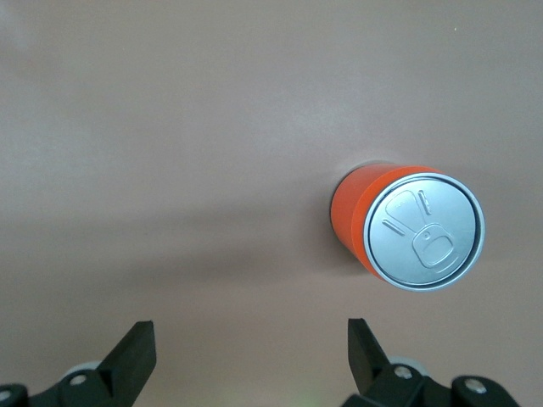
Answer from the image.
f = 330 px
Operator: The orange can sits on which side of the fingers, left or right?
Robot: Easy: right.
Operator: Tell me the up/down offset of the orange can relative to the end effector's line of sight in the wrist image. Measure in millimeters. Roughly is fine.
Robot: Offset is 7 millimeters up.
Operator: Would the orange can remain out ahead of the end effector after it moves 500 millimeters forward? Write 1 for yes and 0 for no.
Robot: 0
